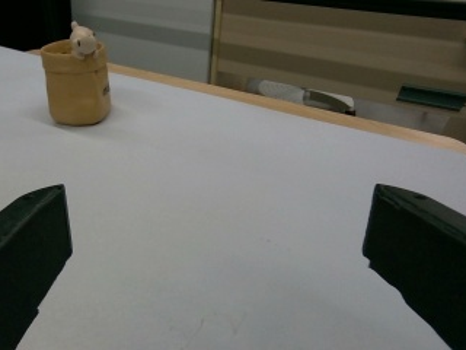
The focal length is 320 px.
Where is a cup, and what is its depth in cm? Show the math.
Position in the image: (77, 82)
Endpoints: (74, 55), (79, 125)
Size in pixels = sqrt((79 - 74)^2 + (125 - 55)^2) = 70 px
Real size: about 7.3 cm
Distance = focal length * real size / size in pixels = 320 * 7.3 / 70 = 33.4 cm
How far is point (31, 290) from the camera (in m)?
0.073
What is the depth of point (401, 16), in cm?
109.2
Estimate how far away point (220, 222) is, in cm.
23.9
